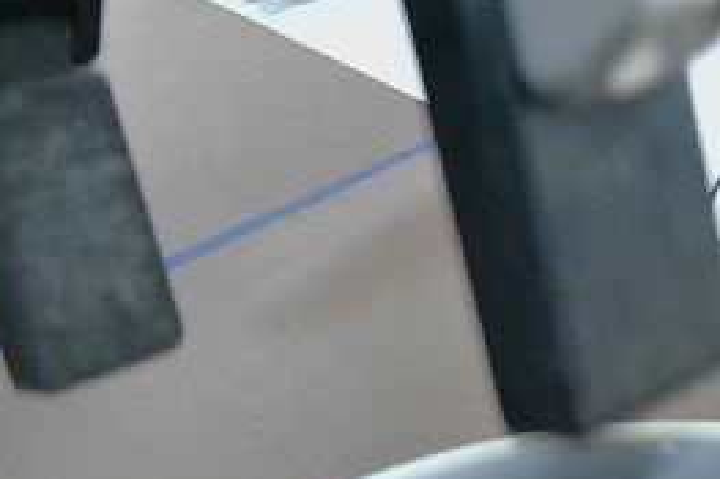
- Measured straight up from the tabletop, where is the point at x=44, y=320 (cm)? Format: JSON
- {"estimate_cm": 23.7}
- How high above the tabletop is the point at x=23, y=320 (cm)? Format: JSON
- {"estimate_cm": 23.8}
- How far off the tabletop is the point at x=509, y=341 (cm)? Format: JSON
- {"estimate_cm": 27.3}
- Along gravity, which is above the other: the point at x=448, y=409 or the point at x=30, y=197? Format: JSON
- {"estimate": "point at x=30, y=197"}
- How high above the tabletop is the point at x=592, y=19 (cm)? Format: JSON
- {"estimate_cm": 31.4}
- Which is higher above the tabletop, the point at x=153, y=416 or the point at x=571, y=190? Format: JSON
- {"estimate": "point at x=571, y=190"}
